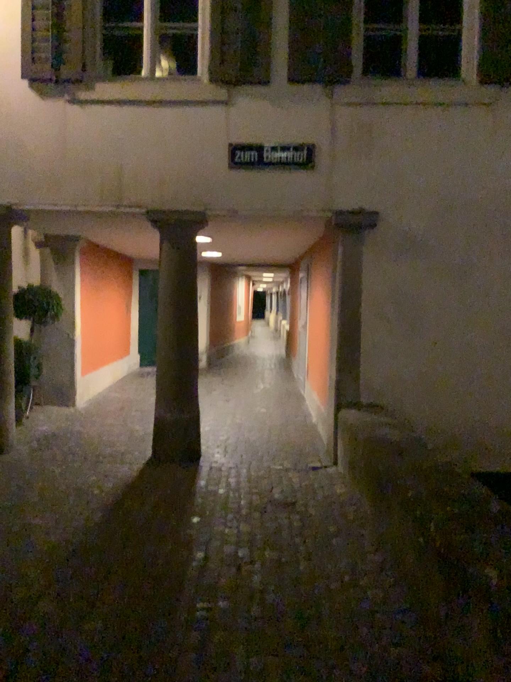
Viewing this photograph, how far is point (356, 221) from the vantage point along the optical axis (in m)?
4.91

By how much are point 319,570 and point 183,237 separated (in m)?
2.98

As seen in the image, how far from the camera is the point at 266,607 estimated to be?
9.27ft

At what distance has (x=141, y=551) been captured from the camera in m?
3.37

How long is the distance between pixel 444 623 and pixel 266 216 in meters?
3.51

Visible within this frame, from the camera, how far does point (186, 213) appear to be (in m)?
4.93

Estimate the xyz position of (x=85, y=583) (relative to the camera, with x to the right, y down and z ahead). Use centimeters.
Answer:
(-90, 133, 299)

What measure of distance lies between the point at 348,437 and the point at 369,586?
5.57 feet

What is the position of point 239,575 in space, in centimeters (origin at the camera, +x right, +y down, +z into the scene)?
(-8, 135, 313)

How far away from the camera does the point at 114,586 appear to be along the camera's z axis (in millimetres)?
2961

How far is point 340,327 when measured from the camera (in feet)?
16.3

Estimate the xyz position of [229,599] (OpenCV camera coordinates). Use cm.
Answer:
(-13, 136, 288)

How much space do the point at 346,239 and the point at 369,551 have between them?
262 cm

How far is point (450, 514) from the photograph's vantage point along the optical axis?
2609mm

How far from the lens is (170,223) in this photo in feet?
16.2

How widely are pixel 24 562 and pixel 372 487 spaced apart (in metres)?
2.09

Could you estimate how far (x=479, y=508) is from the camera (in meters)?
2.56
